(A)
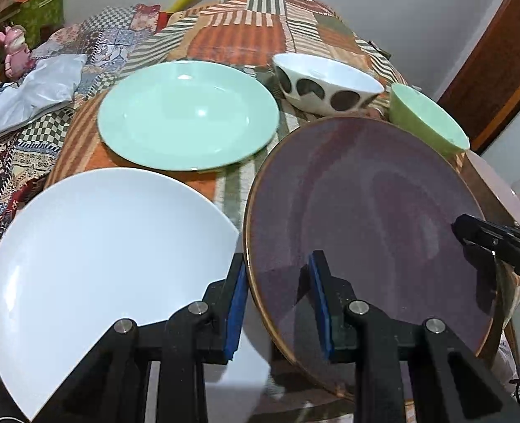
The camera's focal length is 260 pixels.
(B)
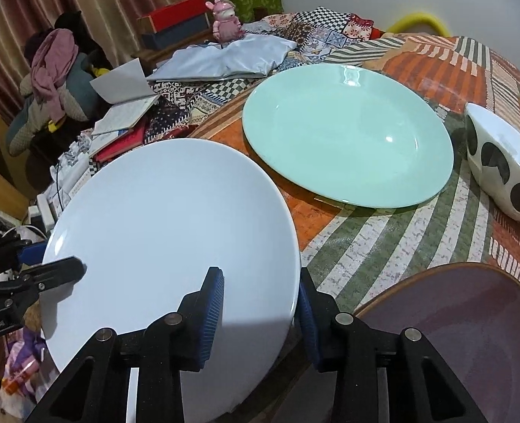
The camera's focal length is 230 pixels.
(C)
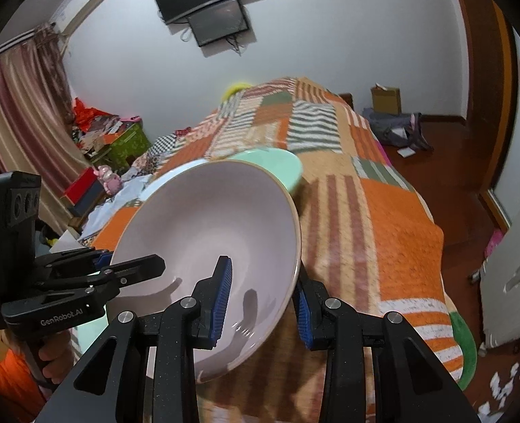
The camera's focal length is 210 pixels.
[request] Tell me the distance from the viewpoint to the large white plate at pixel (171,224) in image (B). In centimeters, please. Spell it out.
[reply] Fifteen centimetres.
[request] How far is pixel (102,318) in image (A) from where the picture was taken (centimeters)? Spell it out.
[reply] Twelve centimetres.
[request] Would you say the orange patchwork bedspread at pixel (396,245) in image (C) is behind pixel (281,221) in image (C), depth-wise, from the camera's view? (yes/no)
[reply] Yes.
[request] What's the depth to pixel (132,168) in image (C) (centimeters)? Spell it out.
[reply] One hundred fifteen centimetres.
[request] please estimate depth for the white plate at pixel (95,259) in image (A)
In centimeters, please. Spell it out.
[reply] Fourteen centimetres.
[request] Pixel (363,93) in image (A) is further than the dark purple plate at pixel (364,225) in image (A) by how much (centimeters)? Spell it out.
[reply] Eight centimetres.
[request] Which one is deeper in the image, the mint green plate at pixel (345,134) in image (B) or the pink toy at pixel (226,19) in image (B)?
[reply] The pink toy.
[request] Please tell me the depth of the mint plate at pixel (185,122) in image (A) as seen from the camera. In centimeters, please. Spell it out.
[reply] Twenty-three centimetres.
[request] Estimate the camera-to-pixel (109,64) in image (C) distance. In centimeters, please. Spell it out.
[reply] One hundred nineteen centimetres.
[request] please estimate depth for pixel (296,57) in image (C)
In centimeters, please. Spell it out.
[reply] One hundred twenty-two centimetres.
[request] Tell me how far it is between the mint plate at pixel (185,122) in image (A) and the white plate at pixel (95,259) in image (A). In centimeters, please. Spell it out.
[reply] Fifteen centimetres.
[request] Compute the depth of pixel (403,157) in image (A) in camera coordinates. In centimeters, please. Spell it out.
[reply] Eighteen centimetres.
